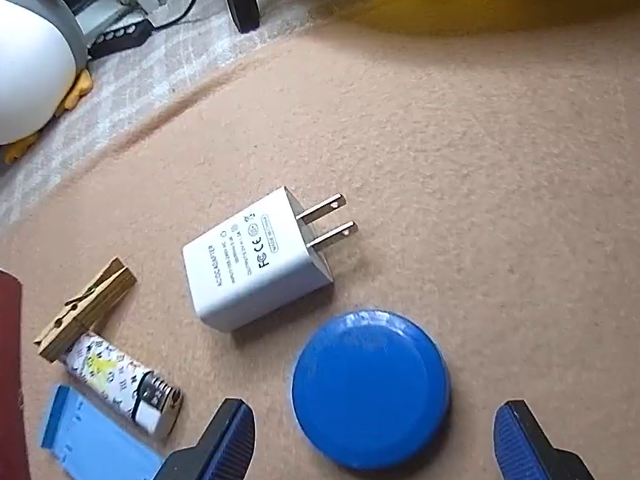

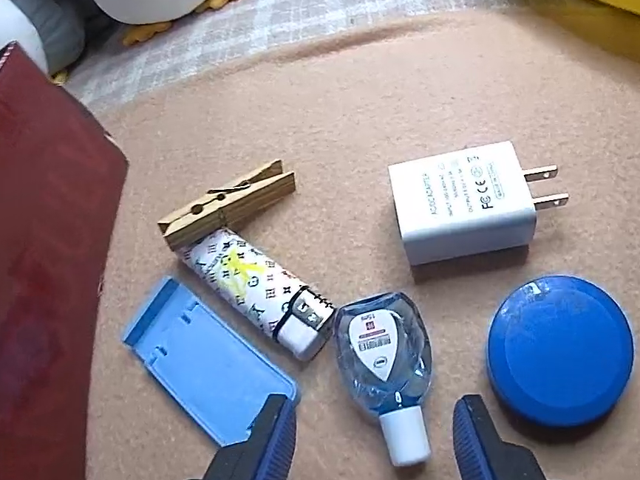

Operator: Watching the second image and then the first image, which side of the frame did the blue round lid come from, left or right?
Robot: right
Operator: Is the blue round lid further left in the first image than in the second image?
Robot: yes
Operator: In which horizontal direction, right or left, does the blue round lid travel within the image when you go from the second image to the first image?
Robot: left
